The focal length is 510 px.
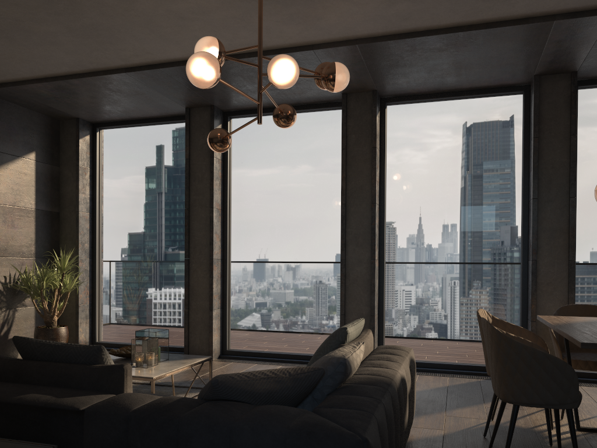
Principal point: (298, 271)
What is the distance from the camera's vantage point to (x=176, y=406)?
6.41 feet

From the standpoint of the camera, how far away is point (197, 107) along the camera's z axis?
6.14m

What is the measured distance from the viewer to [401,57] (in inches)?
182

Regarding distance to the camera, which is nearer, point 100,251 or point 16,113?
point 16,113

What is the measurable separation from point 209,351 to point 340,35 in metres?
3.69

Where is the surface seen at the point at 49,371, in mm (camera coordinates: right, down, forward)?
(-1117, 452, 2314)

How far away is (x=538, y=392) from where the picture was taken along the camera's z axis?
2.72m

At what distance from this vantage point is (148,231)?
6.66 metres

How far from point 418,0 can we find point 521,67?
166 cm

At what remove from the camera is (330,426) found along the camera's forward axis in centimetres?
176

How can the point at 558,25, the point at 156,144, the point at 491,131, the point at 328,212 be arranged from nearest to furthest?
the point at 558,25 → the point at 491,131 → the point at 328,212 → the point at 156,144

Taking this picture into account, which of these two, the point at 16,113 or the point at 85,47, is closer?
the point at 85,47

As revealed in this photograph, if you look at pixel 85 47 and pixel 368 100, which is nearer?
pixel 85 47

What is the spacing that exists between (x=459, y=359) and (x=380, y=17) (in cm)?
347

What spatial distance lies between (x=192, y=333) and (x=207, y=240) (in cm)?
114

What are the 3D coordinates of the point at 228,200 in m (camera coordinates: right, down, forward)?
(-0.86, -0.87, 6.30)

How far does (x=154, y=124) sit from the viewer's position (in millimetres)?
6622

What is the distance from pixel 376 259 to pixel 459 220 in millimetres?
969

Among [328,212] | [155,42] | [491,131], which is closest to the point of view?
[155,42]

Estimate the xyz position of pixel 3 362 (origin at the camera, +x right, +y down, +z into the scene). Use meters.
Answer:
(-1.39, 0.43, 2.43)

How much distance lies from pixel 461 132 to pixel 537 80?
85 cm

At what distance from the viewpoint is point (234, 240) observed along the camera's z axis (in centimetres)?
631

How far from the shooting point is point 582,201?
5.17 m
